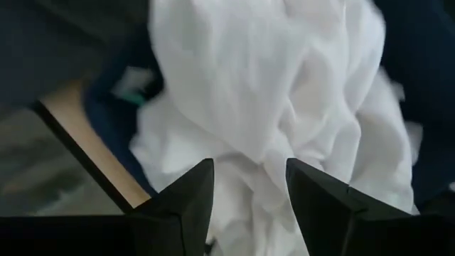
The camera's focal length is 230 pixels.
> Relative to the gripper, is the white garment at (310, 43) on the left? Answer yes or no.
No
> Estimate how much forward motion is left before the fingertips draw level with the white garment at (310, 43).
66 mm
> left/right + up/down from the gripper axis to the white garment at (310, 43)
Right by 42 mm and up by 55 mm
